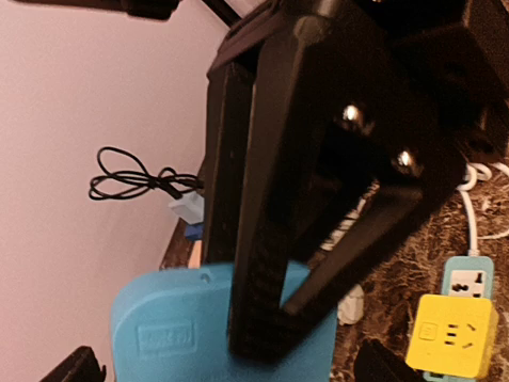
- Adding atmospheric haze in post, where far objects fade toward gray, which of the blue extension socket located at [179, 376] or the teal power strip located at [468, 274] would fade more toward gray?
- The teal power strip
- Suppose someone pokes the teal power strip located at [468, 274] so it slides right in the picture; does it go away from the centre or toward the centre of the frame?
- Away from the centre
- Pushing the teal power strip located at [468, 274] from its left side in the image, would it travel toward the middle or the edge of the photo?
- The edge
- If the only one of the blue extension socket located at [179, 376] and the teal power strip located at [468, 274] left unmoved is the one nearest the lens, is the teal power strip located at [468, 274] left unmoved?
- No
